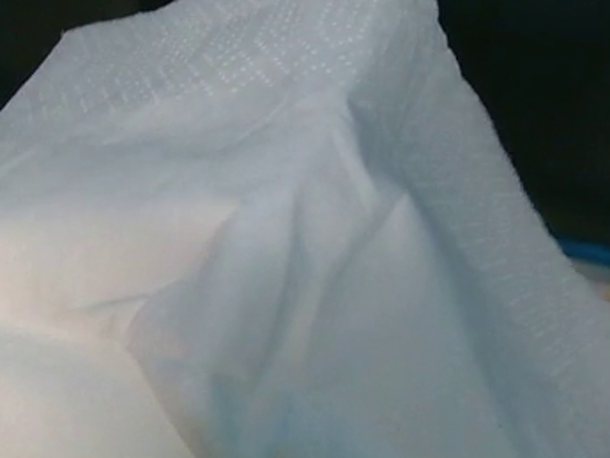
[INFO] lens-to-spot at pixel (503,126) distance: 10.0 inches
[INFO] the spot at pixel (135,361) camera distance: 3.5 inches
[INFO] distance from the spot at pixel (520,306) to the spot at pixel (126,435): 2.6 inches
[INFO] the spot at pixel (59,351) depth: 3.7 inches
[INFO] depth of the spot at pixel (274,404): 3.4 inches
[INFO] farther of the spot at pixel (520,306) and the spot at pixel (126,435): The spot at pixel (520,306)
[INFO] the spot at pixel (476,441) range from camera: 3.9 inches
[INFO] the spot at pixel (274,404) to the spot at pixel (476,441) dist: 1.2 inches
